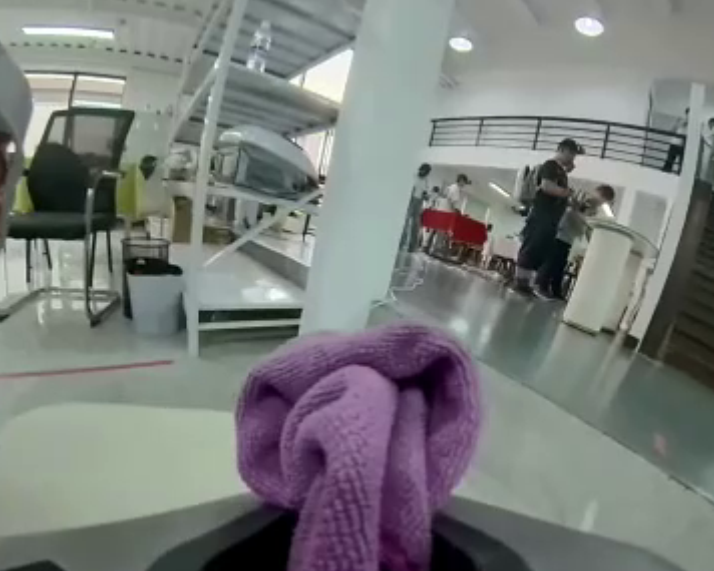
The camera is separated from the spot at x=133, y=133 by 432.1 centimeters.
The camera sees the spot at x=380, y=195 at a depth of 110.5 centimeters.
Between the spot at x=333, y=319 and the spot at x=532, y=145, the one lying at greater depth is the spot at x=532, y=145.
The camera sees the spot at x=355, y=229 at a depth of 110.3 centimeters.
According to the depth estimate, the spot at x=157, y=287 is 106.7 centimeters from the camera.
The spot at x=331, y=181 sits 112.4 centimeters from the camera.
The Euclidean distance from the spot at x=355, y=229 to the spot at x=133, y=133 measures 552.1 centimeters.
